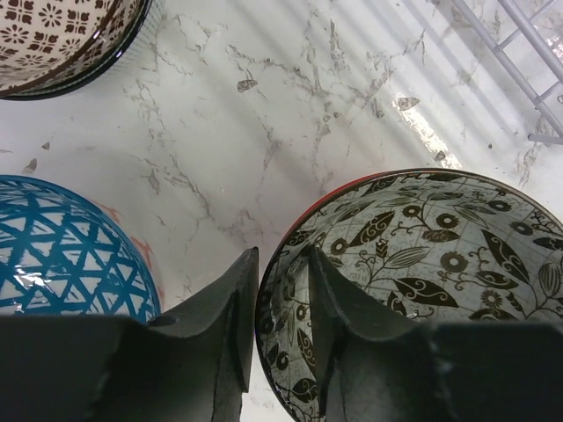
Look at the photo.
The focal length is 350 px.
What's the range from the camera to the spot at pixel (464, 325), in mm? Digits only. 34
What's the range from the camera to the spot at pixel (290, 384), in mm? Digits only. 144
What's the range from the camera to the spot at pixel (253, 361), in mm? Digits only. 207
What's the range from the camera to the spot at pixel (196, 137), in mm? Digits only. 184
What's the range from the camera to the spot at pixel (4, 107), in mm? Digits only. 182
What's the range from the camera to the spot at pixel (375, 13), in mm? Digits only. 173
